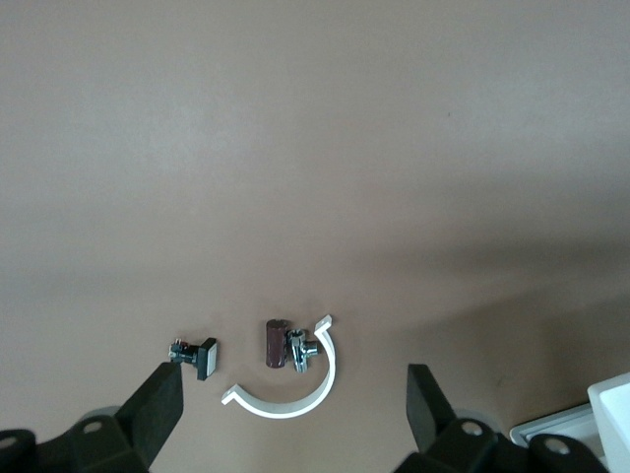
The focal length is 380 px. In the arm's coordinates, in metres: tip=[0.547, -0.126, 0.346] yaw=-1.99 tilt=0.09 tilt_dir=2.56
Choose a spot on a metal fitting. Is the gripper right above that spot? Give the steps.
Metal fitting: pixel (300, 349)
Going straight down, the gripper lands at: (314, 239)
Gap right in the picture ≈ -0.021 m
Gap up in the picture ≈ -0.151 m
Picture right, in the arm's axes = (cos(yaw), sin(yaw)) = (cos(-1.99), sin(-1.99)) = (-0.407, -0.913)
Picture up, in the arm's axes = (-sin(yaw), cos(yaw)) = (0.913, -0.407)
Move = gap right × picture right + gap up × picture up = -0.021 × (-0.407, -0.913) + (-0.151) × (0.913, -0.407) = (-0.129, 0.081) m
Target = tip + move = (0.547, -0.126) + (-0.129, 0.081) = (0.418, -0.045) m
Length of the move = √((-0.129)² + 0.081²) = 0.152 m
Lined up (within 0.02 m)? 0.152 ≥ 0.02, so no
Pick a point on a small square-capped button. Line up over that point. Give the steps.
Small square-capped button: pixel (202, 357)
Going straight down, the gripper lands at: (314, 239)
Gap right in the picture ≈ -0.156 m
Gap up in the picture ≈ -0.156 m
Picture right, in the arm's axes = (cos(yaw), sin(yaw)) = (cos(-1.99), sin(-1.99)) = (-0.407, -0.913)
Picture up, in the arm's axes = (-sin(yaw), cos(yaw)) = (0.913, -0.407)
Move = gap right × picture right + gap up × picture up = -0.156 × (-0.407, -0.913) + (-0.156) × (0.913, -0.407) = (-0.079, 0.206) m
Target = tip + move = (0.547, -0.126) + (-0.079, 0.206) = (0.468, 0.080) m
Length of the move = √((-0.079)² + 0.206²) = 0.221 m
Lined up before the move (within 0.02 m)? 0.221 ≥ 0.02, so no
